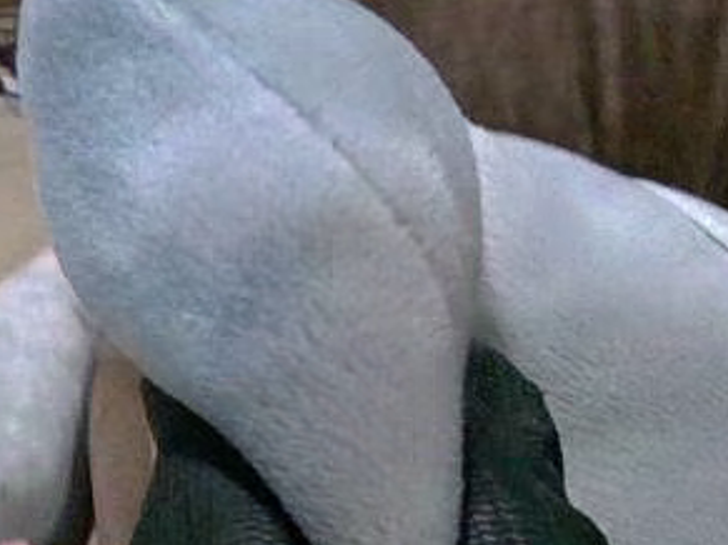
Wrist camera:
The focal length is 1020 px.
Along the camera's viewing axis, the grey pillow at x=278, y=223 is 6.4 cm out.
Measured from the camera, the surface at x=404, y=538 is 6.2 cm away.
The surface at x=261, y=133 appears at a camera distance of 6.5 cm.
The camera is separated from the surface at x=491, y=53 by 71.9 cm.
